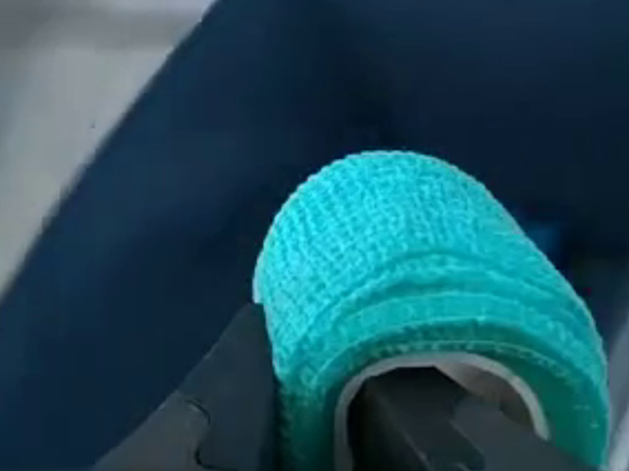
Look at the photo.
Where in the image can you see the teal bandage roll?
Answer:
[435, 330]
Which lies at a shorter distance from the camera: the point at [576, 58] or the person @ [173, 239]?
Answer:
I'd need a view that shows the person, and this one doesn't.
